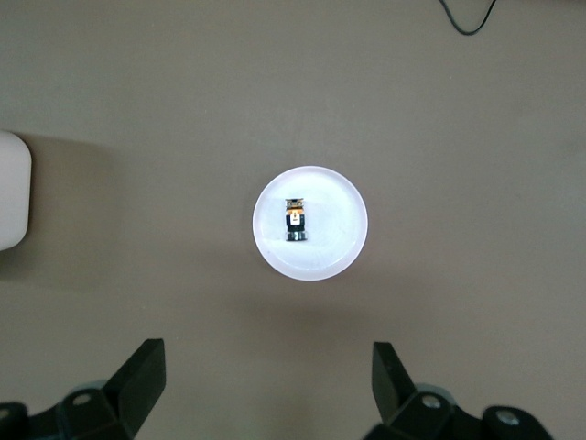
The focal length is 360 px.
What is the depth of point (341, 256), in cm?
58.4
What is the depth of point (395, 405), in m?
0.115
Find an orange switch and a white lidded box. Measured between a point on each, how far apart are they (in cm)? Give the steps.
Orange switch: at (295, 221), depth ≈ 56.5 cm
White lidded box: at (11, 188), depth ≈ 55.3 cm
Gap across the image ≈ 45.0 cm
Depth gap = 56.5 − 55.3 = 1.2 cm
Total distance = √(gap across the image² + depth gap²) = √(45.0² + 1.2²) = 45.0 cm
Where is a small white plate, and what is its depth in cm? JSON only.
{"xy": [334, 234], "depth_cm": 58.2}
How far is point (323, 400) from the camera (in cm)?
61.3
